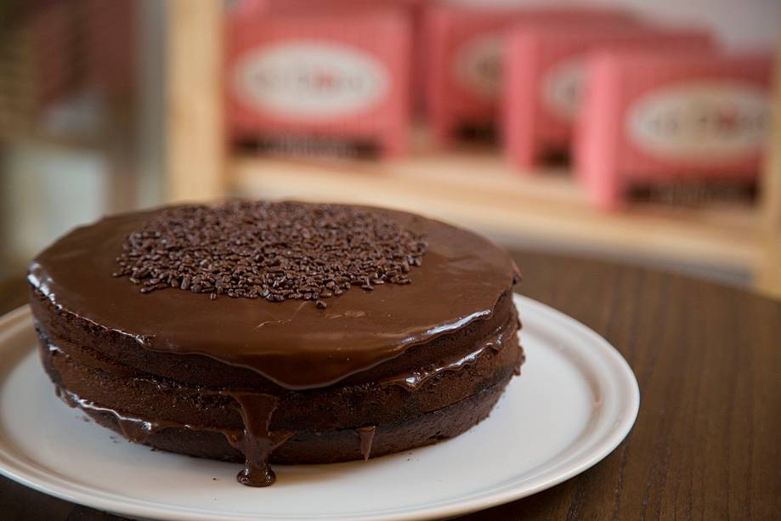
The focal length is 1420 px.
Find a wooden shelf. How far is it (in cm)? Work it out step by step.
Location: (512, 206)
Endpoints: (232, 163), (759, 244)
Apparent span = √((759 − 232)² + (244 − 163)²) = 533 px
Real span ≈ 48.0 cm
Depth = focal length × real span ÷ apparent span = 1420 × 48.0 ÷ 533 = 127.9 cm
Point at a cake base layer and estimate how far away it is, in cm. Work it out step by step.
Location: (328, 438)
Endpoints: (66, 401), (488, 415)
Apparent span = √((488 − 66)² + (415 − 401)²) = 422 px
Real span ≈ 19.2 cm
Depth = focal length × real span ÷ apparent span = 1420 × 19.2 ÷ 422 = 64.6 cm
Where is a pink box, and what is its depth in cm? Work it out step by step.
Location: (563, 76)
Endpoints: (502, 119), (703, 31)
Apparent span = √((703 − 502)² + (119 − 31)²) = 219 px
Real span ≈ 19.4 cm
Depth = focal length × real span ÷ apparent span = 1420 × 19.4 ÷ 219 = 125.8 cm
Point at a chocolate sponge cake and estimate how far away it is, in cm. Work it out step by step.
Location: (276, 331)
Endpoints: (38, 324), (514, 337)
Apparent span = √((514 − 38)² + (337 − 324)²) = 476 px
Real span ≈ 22.0 cm
Depth = focal length × real span ÷ apparent span = 1420 × 22.0 ÷ 476 = 65.6 cm
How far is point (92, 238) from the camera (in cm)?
72.9
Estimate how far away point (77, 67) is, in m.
1.65
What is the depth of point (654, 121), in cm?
118.7
